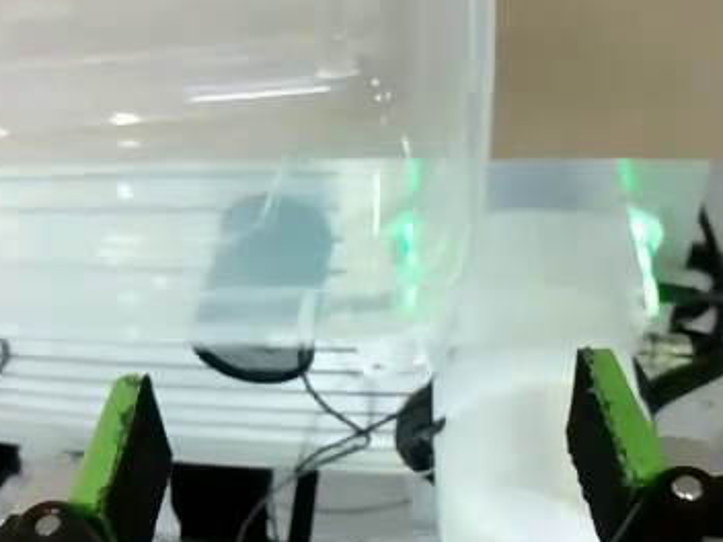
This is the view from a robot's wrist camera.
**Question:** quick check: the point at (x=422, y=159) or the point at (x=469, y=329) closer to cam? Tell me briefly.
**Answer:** Going with the point at (x=422, y=159).

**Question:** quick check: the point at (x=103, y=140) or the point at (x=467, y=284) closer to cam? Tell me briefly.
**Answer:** Going with the point at (x=103, y=140).

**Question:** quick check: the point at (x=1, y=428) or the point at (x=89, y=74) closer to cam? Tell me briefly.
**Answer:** Going with the point at (x=89, y=74).

